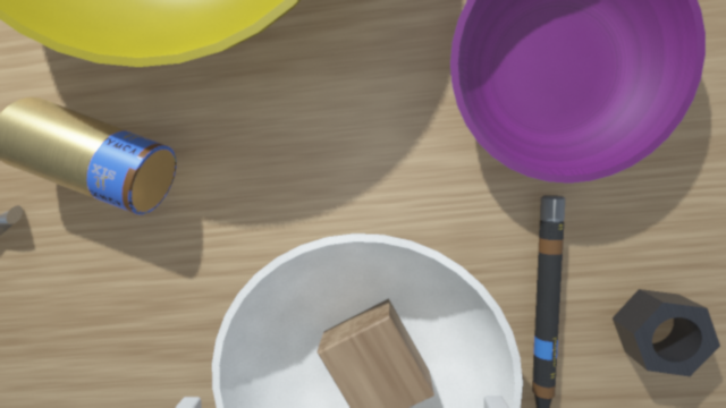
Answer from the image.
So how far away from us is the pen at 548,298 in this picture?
18 cm.
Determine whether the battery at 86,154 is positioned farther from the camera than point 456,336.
No.
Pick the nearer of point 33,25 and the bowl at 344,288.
Point 33,25.
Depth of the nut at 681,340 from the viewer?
18 cm.
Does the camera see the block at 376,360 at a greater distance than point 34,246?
No.
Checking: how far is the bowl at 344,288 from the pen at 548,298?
9 cm.
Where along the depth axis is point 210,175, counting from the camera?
19 cm.
